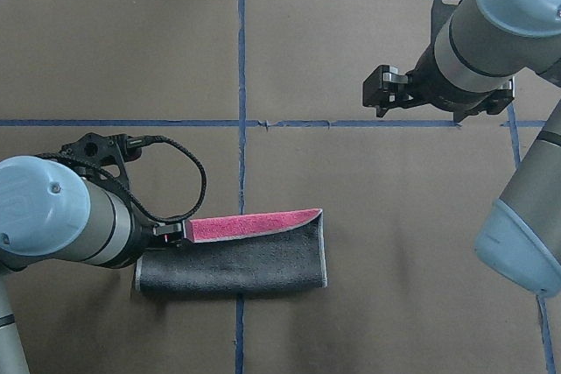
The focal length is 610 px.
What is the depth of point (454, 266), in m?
0.82
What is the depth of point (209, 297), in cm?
80.3
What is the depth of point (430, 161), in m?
0.88
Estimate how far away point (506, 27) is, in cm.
43.8
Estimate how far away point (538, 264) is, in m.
0.45
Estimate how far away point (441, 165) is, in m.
0.87
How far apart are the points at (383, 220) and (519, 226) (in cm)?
39.4
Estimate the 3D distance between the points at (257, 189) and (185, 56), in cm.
24.4
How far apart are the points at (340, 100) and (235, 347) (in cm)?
38.9
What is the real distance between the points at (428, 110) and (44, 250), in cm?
61.8
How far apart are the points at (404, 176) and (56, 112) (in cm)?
51.3
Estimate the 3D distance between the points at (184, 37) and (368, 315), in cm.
50.0
